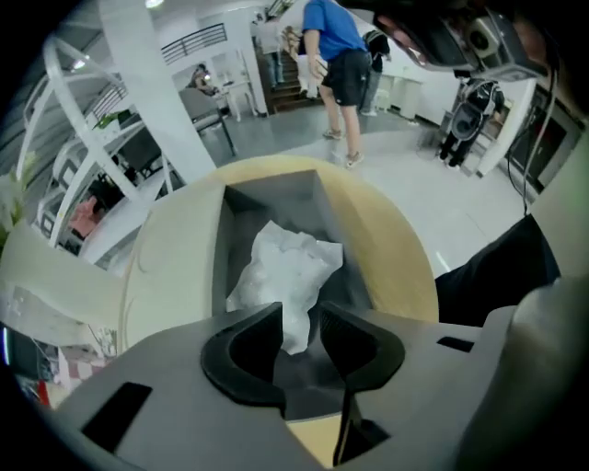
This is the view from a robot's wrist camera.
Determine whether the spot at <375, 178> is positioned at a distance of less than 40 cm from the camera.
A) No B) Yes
A
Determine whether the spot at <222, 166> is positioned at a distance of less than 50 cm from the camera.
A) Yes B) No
B
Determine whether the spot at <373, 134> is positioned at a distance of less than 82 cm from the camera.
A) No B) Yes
A
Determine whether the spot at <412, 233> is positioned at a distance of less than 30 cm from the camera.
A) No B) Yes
B
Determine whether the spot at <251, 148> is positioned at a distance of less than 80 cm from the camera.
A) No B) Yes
A
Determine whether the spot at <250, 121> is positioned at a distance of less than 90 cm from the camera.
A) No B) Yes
A
